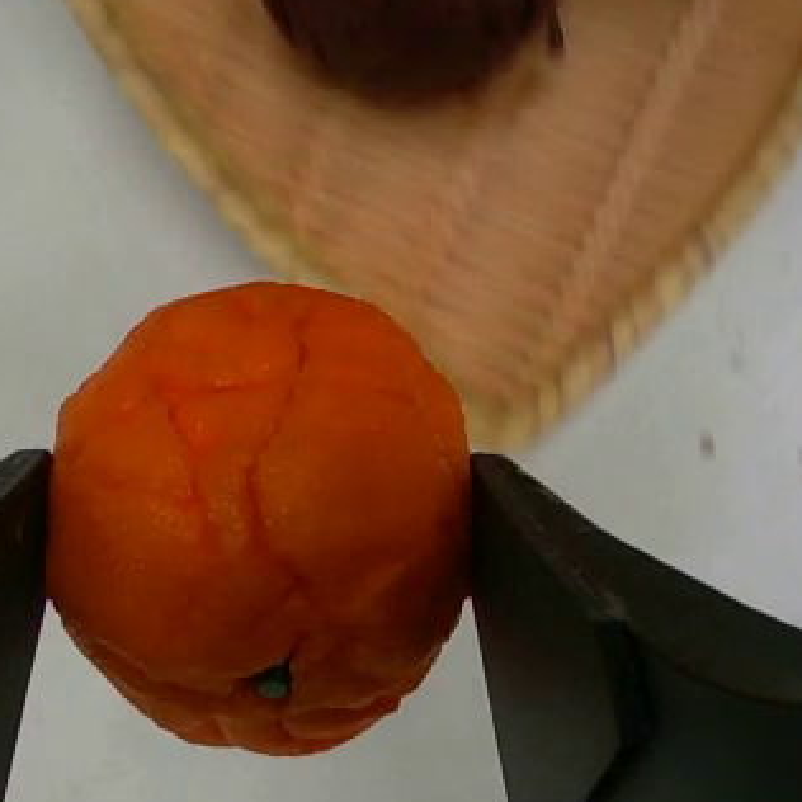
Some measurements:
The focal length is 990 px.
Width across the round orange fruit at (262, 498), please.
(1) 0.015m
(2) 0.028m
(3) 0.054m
(3)
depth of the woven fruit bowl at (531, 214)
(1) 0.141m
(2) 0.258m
(2)
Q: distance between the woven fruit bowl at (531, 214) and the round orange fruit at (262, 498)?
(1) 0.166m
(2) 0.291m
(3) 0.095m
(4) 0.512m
(1)
